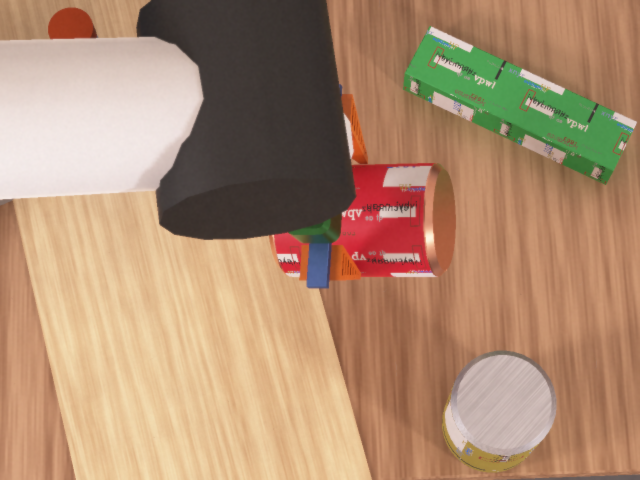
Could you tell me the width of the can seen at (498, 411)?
7.2 centimetres

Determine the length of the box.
17.9 centimetres

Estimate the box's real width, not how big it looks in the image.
5.6 centimetres

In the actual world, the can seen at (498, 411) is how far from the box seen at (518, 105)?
26.4 centimetres

